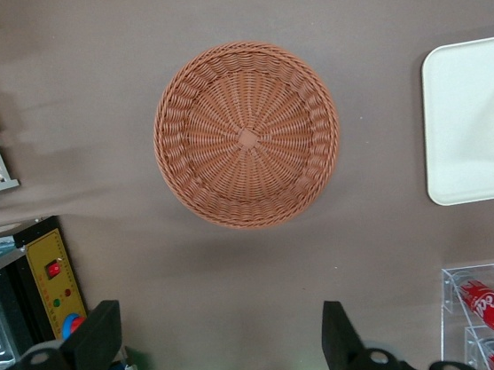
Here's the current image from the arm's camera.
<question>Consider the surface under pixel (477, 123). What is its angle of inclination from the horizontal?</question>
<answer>about 0°</answer>
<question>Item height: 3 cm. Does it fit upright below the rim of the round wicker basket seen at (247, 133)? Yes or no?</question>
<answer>yes</answer>
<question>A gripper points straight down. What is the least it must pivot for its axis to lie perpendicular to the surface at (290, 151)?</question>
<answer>about 1°</answer>
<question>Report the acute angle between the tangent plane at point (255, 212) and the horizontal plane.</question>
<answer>about 54°</answer>
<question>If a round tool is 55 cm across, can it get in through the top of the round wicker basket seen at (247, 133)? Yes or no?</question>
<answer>no</answer>
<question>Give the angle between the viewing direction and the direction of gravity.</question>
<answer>about 11°</answer>
